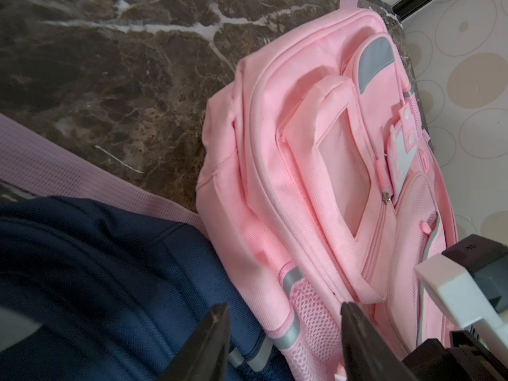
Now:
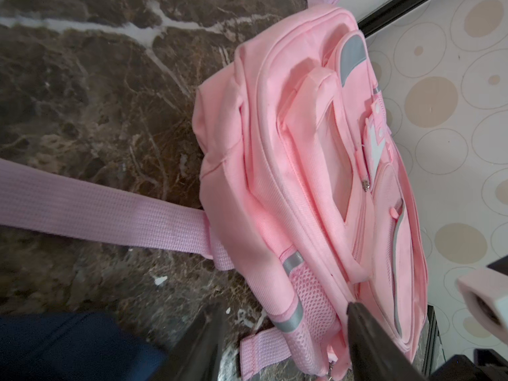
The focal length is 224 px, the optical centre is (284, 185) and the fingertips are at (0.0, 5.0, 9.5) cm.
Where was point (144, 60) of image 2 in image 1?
[208, 51]
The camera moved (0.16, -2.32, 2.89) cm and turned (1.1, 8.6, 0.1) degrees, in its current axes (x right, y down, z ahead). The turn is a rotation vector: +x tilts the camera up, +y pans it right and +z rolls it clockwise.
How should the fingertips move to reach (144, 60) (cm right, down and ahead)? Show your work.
In image 1: (208, 51)
Lens distortion: small
Without the rotation = (208, 51) rotated by (-1.1, -8.6, -0.1) degrees = (169, 48)
Parallax in x = 169 − 144 = 25 px
Pixels from centre = 169 − 284 = -115 px
Depth = (focal length × move right − pixels from centre × move ahead) / parallax = (224 × 0.16 − (-115) × 2.89) / 25 = (35.84 − (-332.35)) / 25 = 368.19 / 25 = 14.7 cm
Right of the camera ≈ -9.2 cm
Down from the camera ≈ -7.7 cm
From the fingertips = (right, down, depth) − fingertips = (-9.2, -7.7, 14.7) − (0.0, 5.0, 9.5) = (-9.2, -12.7, 5.2) cm
Would the fingertips close on that exact spot? no
